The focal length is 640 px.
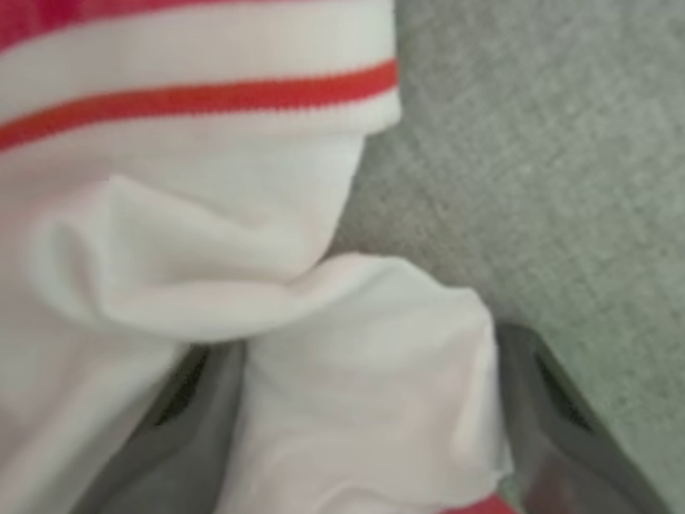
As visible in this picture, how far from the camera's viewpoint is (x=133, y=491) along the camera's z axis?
0.240ft

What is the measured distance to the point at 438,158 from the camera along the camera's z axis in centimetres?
9.8

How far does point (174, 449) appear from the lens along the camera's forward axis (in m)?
0.08

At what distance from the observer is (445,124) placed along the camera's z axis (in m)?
0.10

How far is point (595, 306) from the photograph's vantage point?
10.0 cm

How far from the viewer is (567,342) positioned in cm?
10.2

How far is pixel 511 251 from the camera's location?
0.10 m

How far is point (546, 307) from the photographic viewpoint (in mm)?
102
